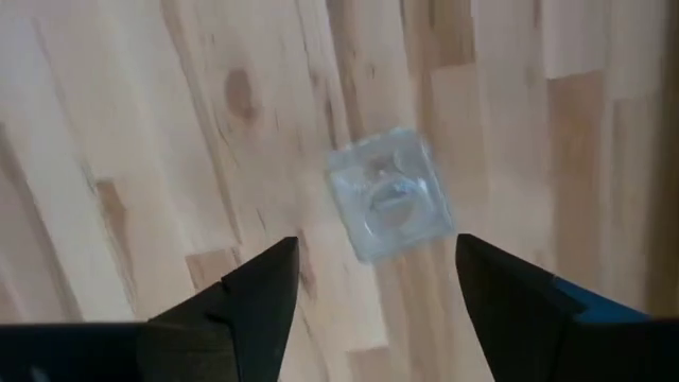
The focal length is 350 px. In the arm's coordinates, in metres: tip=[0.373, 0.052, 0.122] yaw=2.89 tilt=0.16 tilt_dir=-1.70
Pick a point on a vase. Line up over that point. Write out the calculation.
Vase: at (389, 193)
Where the gripper would land: (365, 181)
Error right in the picture ≈ 0.017 m
Error up in the picture ≈ -0.009 m
Picture right, in the arm's axes = (cos(yaw), sin(yaw)) = (cos(2.89), sin(2.89)) = (-0.969, 0.249)
Picture up, in the arm's axes = (-sin(yaw), cos(yaw)) = (-0.249, -0.969)
Move = error right × picture right + error up × picture up = 0.017 × (-0.969, 0.249) + (-0.009) × (-0.249, -0.969) = (-0.014, 0.013) m
Target = tip + move = (0.373, 0.052) + (-0.014, 0.013) = (0.359, 0.065) m
Length of the move = √((-0.014)² + 0.013²) = 0.019 m
Lined up to begin with (within 0.02 m)? 0.019 < 0.02, so yes
